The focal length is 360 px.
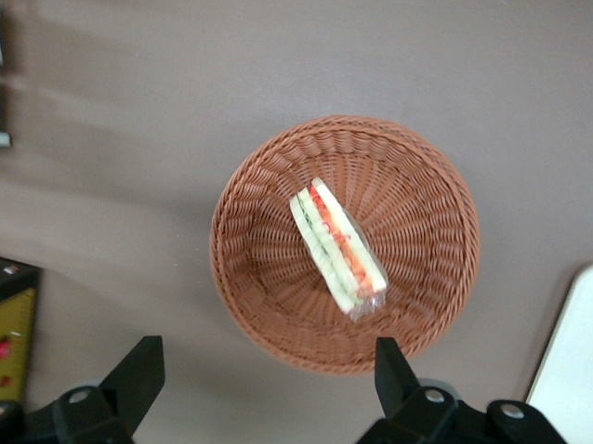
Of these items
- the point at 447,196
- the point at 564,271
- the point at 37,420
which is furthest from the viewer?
the point at 564,271

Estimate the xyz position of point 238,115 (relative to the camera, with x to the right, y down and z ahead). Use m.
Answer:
(-0.069, -0.125, 0.427)

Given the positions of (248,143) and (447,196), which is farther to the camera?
(248,143)

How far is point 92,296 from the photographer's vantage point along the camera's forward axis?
1.559 ft

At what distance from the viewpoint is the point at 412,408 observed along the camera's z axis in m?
0.098

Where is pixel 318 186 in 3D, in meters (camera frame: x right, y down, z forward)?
(0.024, -0.039, 0.394)

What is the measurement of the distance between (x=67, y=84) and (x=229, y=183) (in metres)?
0.238

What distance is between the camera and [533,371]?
1.540ft

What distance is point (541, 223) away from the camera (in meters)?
0.435

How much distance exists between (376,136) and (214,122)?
192 mm

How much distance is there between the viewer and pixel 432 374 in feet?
1.562

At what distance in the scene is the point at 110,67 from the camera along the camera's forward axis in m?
0.423

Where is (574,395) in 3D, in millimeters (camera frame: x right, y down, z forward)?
(368, 229, 470)

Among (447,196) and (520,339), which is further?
(520,339)

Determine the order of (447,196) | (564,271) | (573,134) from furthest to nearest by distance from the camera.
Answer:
1. (564,271)
2. (573,134)
3. (447,196)

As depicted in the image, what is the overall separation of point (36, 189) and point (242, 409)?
39.5 cm

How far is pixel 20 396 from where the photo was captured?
490 millimetres

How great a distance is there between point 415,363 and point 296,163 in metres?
0.306

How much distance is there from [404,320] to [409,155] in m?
0.197

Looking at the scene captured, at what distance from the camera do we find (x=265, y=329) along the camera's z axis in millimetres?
425

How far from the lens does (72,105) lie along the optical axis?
0.433 m

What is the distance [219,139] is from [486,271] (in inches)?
14.47

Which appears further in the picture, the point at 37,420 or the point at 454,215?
the point at 454,215
